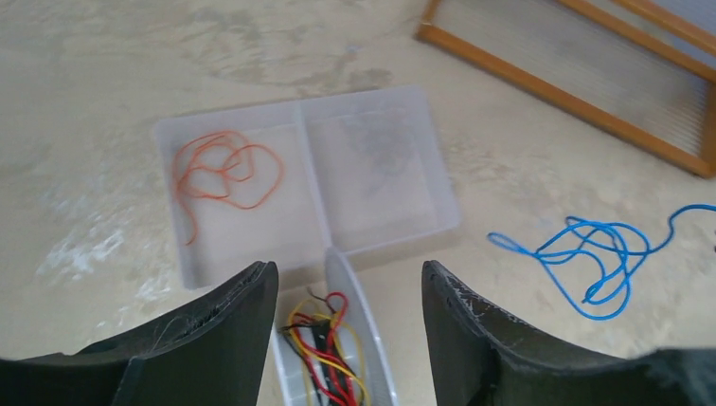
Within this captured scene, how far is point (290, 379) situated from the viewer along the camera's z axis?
0.976 feet

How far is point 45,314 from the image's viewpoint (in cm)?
39.8

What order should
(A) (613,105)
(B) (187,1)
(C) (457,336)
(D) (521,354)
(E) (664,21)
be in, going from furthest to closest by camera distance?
(A) (613,105) > (B) (187,1) > (E) (664,21) > (C) (457,336) > (D) (521,354)

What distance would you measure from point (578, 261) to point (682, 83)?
36.9 cm

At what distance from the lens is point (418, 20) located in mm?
559

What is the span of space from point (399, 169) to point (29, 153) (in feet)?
1.305

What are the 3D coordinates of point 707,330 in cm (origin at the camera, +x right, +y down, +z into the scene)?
(48.7, 17.7, 54.8)

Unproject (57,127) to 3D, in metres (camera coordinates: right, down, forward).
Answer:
(-0.318, -0.080, 0.436)

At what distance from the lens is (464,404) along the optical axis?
8.6 cm

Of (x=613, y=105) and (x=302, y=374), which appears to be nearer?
(x=302, y=374)

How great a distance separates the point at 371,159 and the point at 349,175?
0.035m

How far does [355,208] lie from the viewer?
0.482 m

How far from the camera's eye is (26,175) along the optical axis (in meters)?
0.420

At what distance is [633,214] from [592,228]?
0.078 metres

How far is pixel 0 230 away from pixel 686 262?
0.839 meters

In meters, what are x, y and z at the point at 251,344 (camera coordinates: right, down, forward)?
(-0.030, 0.040, 0.116)

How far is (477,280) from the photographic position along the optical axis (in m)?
0.495

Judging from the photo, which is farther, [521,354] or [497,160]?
[497,160]

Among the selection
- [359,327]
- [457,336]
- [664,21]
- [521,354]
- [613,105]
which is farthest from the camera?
[613,105]

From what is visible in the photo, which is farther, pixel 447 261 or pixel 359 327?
pixel 447 261

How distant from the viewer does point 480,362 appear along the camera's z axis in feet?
0.243

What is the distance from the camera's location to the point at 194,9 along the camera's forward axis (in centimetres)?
49.7

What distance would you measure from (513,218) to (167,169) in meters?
0.420
